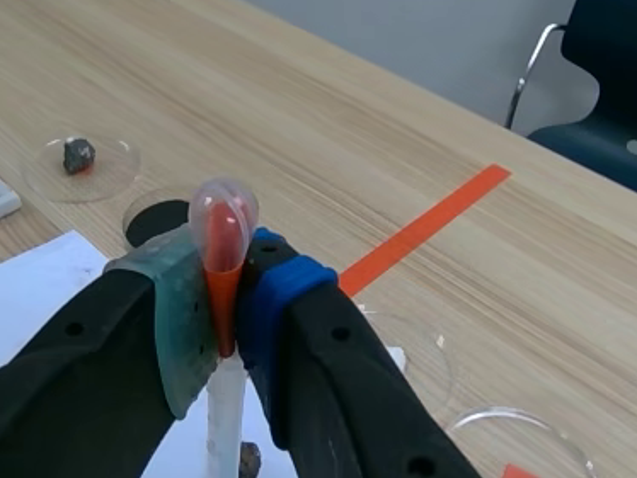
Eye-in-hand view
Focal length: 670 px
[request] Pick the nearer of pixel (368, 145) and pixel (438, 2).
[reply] Pixel (368, 145)
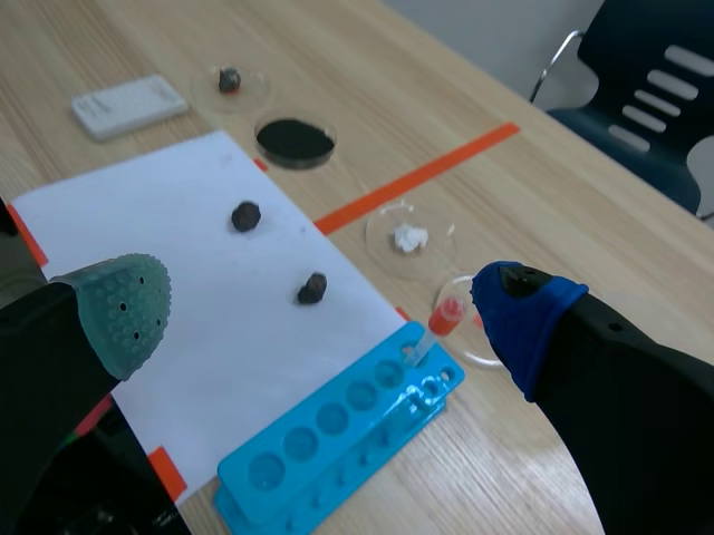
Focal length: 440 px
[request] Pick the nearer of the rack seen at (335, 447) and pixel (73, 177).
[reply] The rack seen at (335, 447)
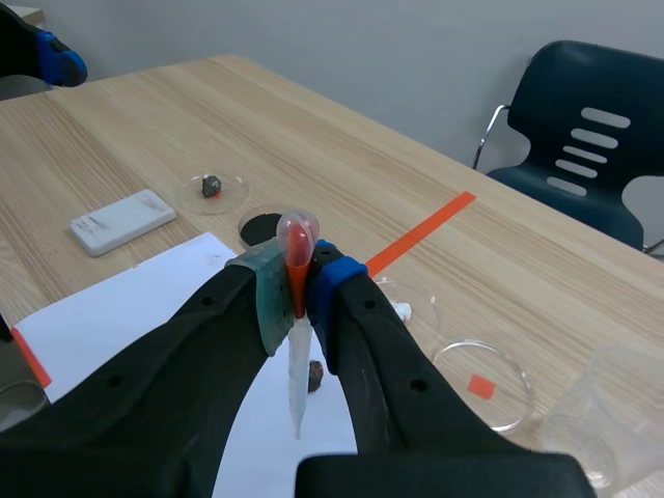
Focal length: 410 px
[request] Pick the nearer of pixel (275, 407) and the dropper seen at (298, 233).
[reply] The dropper seen at (298, 233)
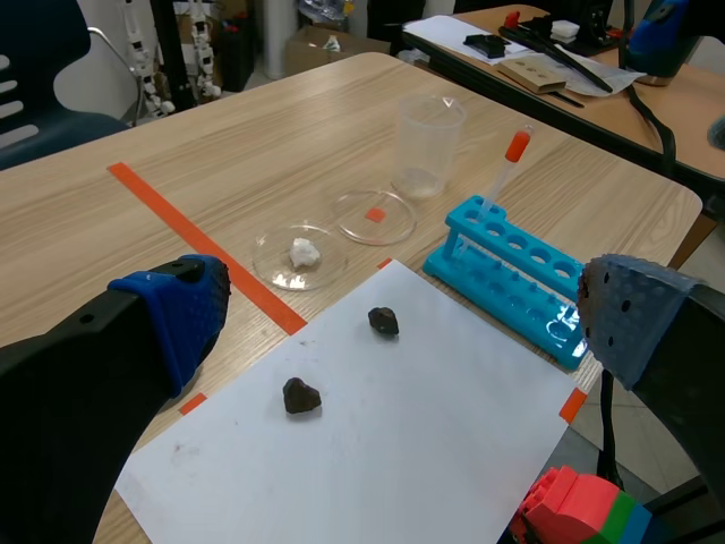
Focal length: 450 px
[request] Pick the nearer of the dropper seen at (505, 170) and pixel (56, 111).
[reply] The dropper seen at (505, 170)
